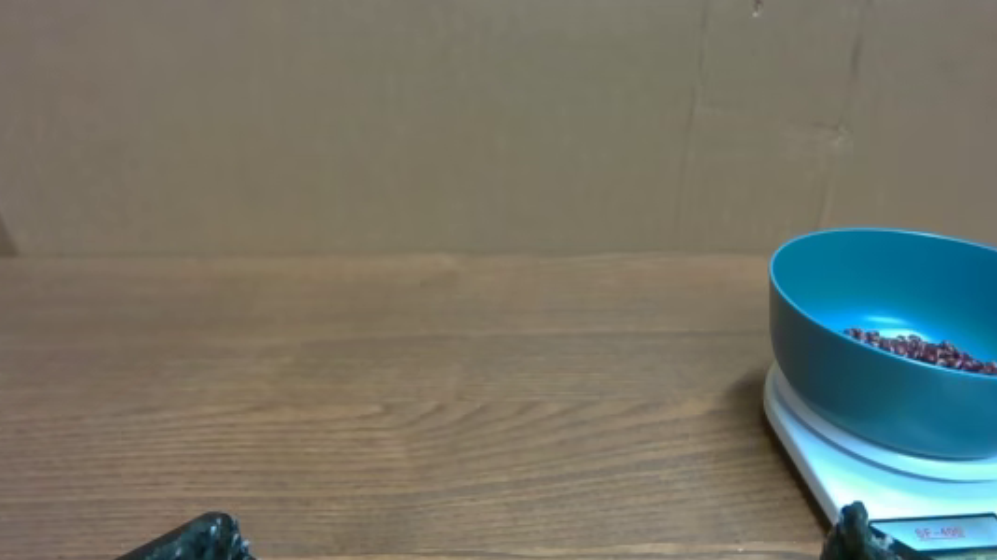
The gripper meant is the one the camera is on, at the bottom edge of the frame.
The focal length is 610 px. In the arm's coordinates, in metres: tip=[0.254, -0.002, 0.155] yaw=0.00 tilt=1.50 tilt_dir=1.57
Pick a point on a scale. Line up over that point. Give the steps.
Scale: pixel (988, 529)
Spot straight below the gripper: below the picture
Gap right in the picture ≈ 0.210 m
Gap up in the picture ≈ 0.132 m
Picture right, in the arm's axes = (cos(yaw), sin(yaw)) = (cos(0.00), sin(0.00)) = (1.000, 0.000)
Picture up, in the arm's axes = (-sin(yaw), cos(yaw)) = (0.000, 1.000)
Move = gap right · picture right + gap up · picture up = 0.210 · (1.000, 0.000) + 0.132 · (0.000, 1.000) = (0.210, 0.132) m
Goal = tip + move = (0.254, -0.002) + (0.210, 0.132) = (0.464, 0.130) m
Distance to move = √(0.210² + 0.132²) = 0.248 m
Lined up before moving (within 0.02 m)? 0.248 ≥ 0.02, so no
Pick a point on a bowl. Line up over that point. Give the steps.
Bowl: pixel (949, 342)
Spot straight below the gripper: below the picture
Gap right in the picture ≈ 0.254 m
Gap up in the picture ≈ 0.257 m
Picture right, in the arm's axes = (cos(yaw), sin(yaw)) = (cos(0.00), sin(0.00)) = (1.000, 0.000)
Picture up, in the arm's axes = (-sin(yaw), cos(yaw)) = (0.000, 1.000)
Move = gap right · picture right + gap up · picture up = 0.254 · (1.000, 0.000) + 0.257 · (0.000, 1.000) = (0.254, 0.257) m
Goal = tip + move = (0.254, -0.002) + (0.254, 0.257) = (0.508, 0.255) m
Distance to move = √(0.254² + 0.257²) = 0.361 m
Lined up before moving (within 0.02 m)? 0.361 ≥ 0.02, so no
